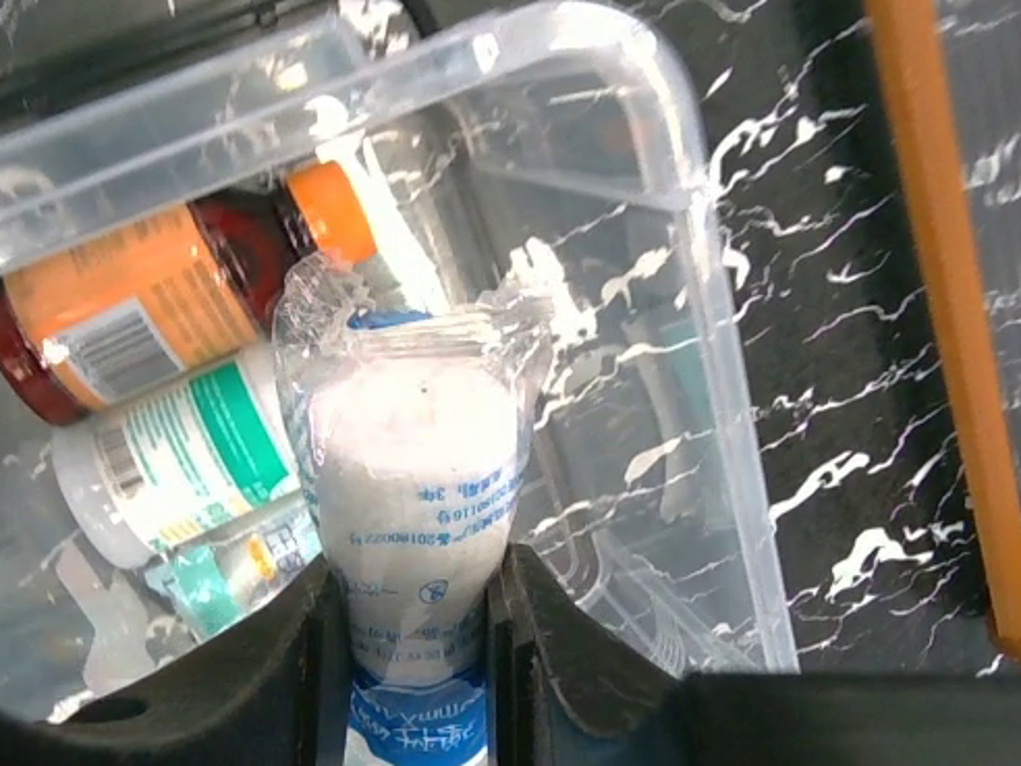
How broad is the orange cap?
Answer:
0.6 inches
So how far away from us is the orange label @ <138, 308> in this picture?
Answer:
7.8 inches
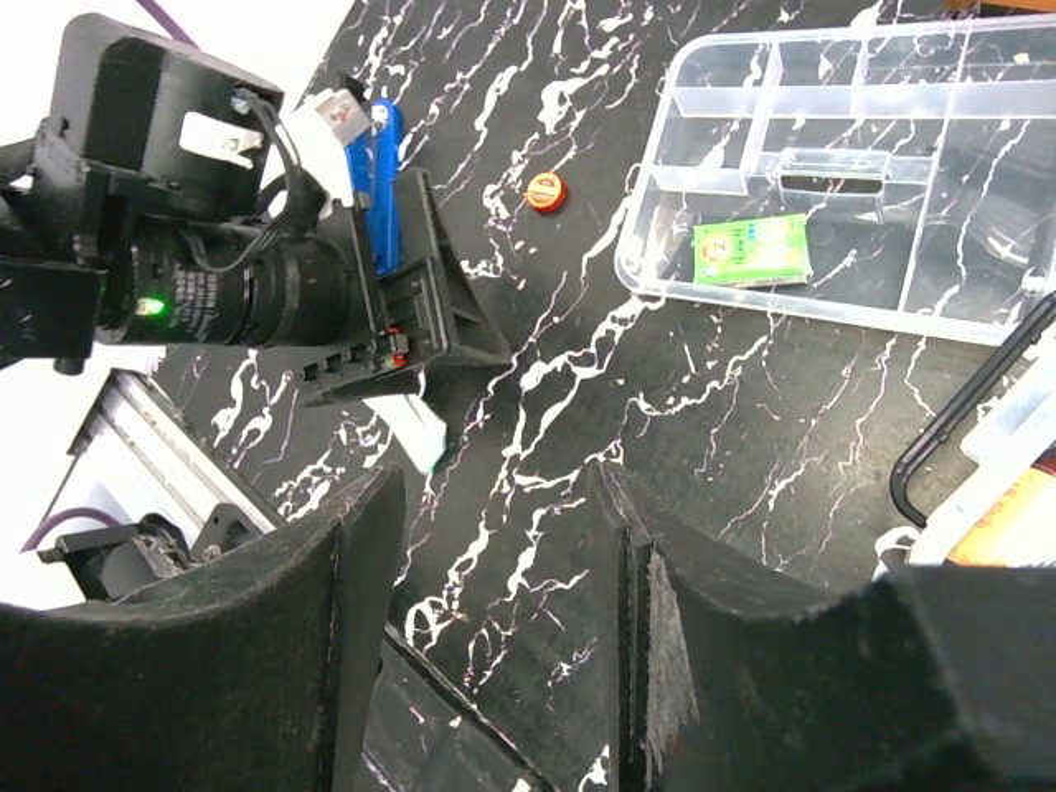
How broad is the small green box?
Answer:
1.4 inches
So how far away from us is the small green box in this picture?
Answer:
13.2 inches
